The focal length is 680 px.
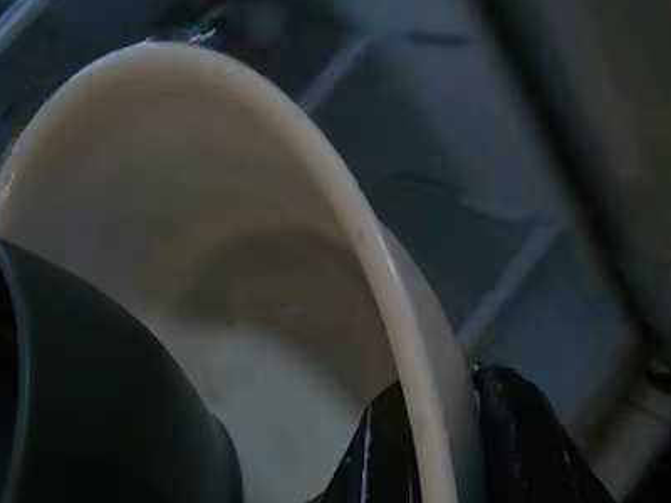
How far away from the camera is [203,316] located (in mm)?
162

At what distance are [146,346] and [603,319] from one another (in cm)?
62.3

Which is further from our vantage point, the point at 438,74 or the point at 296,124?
the point at 438,74

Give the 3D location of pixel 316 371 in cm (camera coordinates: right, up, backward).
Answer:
(-0.4, -2.5, -14.1)

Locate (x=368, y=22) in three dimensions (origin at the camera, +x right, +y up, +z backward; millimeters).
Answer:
(23, 158, -473)

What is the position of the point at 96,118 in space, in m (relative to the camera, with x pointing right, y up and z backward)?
(-0.044, 0.024, -0.130)

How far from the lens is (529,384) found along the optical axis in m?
0.090

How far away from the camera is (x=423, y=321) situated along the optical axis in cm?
7.6

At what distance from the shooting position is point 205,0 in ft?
1.613

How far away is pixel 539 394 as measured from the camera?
8.8cm

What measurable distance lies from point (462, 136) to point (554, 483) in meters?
0.475

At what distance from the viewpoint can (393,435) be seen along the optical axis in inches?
3.26

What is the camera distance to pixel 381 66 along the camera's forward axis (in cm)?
51.4

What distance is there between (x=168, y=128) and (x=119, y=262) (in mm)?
43

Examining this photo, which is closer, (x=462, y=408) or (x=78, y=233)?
(x=462, y=408)

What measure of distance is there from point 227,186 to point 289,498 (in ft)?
0.211

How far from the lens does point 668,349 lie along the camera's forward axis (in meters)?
0.648

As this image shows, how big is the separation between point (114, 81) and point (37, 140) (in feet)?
0.086

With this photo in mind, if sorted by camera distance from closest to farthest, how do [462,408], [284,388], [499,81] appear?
1. [462,408]
2. [284,388]
3. [499,81]

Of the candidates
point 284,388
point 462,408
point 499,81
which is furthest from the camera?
point 499,81

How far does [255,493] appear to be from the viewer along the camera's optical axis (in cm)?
14.0

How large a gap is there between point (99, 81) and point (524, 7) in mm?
299

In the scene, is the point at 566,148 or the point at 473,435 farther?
the point at 566,148
